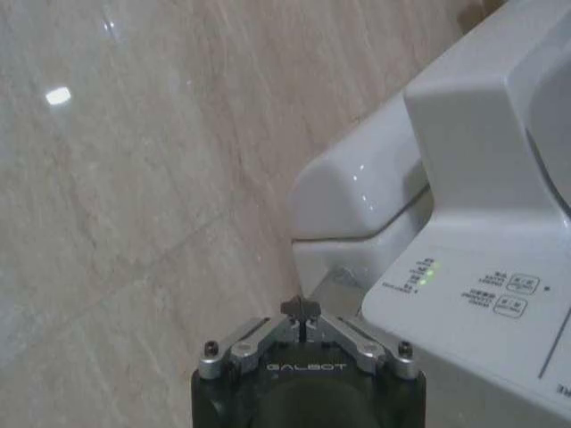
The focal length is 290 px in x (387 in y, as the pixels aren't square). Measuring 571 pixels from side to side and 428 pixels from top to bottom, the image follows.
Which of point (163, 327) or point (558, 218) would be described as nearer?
point (558, 218)

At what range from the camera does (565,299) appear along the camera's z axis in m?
0.141

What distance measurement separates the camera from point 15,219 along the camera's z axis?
235mm

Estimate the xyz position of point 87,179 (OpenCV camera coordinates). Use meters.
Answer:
(-0.181, -0.029, 0.261)

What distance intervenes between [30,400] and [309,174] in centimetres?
30.6

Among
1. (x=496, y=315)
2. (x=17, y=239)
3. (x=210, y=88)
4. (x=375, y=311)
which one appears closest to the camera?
(x=496, y=315)

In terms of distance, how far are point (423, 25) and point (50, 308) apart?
587mm

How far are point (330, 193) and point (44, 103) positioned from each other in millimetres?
272

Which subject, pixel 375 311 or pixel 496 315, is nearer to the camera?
pixel 496 315

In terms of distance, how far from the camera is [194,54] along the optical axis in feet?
1.059

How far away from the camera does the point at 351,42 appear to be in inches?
16.64

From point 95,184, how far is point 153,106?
0.263ft

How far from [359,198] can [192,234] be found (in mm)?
166

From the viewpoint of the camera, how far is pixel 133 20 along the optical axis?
0.300 meters

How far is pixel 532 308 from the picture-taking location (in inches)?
5.72

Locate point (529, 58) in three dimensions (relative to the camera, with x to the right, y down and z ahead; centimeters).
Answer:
(14.9, -7.6, 17.3)

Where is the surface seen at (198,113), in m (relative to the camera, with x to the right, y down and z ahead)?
(-0.097, -0.089, 0.313)

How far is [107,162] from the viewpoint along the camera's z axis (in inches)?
10.60

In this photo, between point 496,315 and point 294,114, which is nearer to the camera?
point 496,315

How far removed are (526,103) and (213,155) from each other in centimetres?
26.6

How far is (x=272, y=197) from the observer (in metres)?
0.353

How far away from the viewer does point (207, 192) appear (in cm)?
30.3

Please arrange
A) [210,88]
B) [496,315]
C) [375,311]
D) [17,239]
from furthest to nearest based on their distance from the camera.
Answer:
[210,88] > [17,239] > [375,311] > [496,315]
